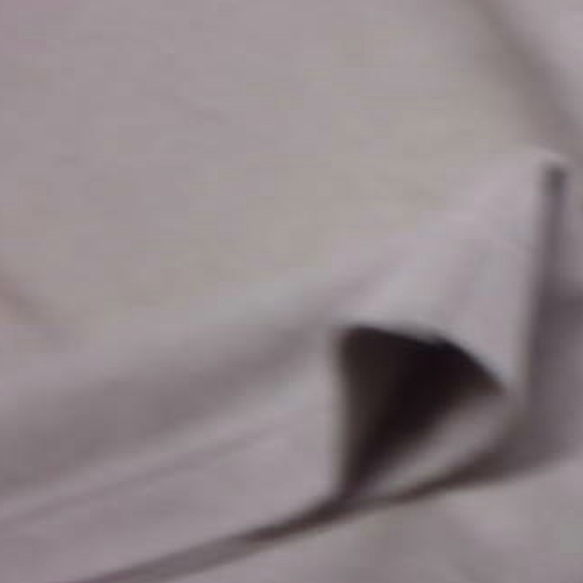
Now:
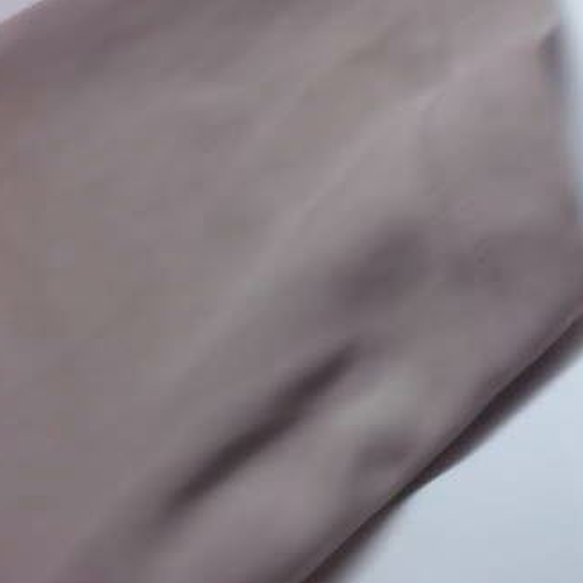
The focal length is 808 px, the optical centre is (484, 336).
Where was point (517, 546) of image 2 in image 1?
out of view
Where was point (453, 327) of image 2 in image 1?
out of view
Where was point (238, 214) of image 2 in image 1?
out of view
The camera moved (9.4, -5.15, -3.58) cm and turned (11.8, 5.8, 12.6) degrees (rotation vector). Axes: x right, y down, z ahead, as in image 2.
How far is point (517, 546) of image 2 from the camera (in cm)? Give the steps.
Same point in image 1: out of view, so can't triangulate
Depth ≈ 15.7 cm
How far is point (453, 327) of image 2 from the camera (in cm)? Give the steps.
Same point in image 1: out of view, so can't triangulate
Depth ≈ 16.8 cm
